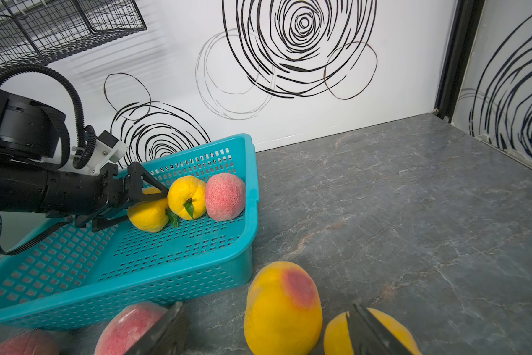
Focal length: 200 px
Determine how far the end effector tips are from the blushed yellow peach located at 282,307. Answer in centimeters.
Around 8.6 cm

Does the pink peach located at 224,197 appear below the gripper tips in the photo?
No

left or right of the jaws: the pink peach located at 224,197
Left

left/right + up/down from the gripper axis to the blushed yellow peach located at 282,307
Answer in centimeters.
1.0 cm right / 7.5 cm down

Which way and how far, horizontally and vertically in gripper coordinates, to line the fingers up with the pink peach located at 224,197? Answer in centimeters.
7.4 cm left / 8.3 cm down

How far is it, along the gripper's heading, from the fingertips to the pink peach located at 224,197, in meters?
Around 0.212 m

